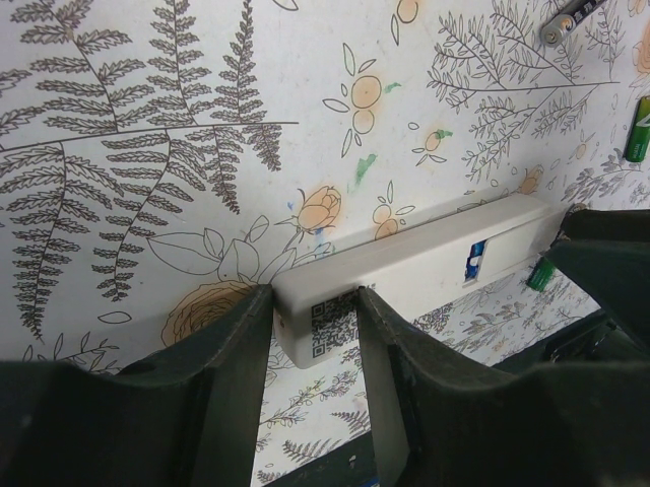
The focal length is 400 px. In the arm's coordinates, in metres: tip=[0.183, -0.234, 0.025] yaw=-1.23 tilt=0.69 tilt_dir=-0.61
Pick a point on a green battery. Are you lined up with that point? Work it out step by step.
Green battery: pixel (640, 134)
Going straight down, the gripper lands at: (313, 295)
Error right in the image: about 0.254 m
Error up in the image: about 0.030 m
Image right, in the arm's axes = (cos(yaw), sin(yaw)) = (cos(-1.23), sin(-1.23)) = (0.334, -0.942)
Image up, in the arm's axes = (-sin(yaw), cos(yaw)) = (0.942, 0.334)
Move = error right * image right + error up * image up = 0.254 * (0.334, -0.942) + 0.030 * (0.942, 0.334) = (0.113, -0.229) m
Target = tip + move = (0.183, -0.234) + (0.113, -0.229) = (0.296, -0.463) m
Distance to move = sqrt(0.113^2 + (-0.229)^2) = 0.255 m
Lined up (within 0.02 m)? 0.255 >= 0.02, so no
